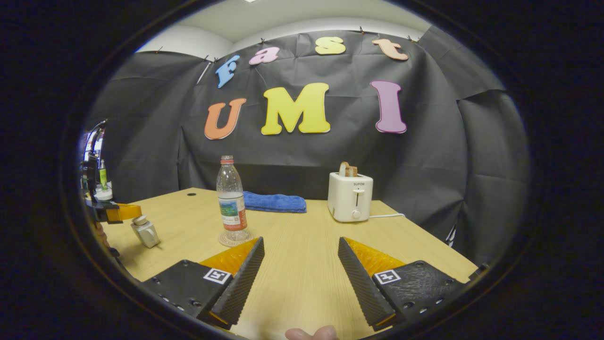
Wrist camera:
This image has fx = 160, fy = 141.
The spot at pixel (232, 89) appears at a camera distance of 32 inches.
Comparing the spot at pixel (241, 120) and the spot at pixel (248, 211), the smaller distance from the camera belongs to the spot at pixel (248, 211).
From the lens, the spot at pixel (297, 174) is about 30 inches away.
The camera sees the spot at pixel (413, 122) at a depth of 21 inches.
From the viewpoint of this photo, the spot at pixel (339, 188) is 18 inches away.
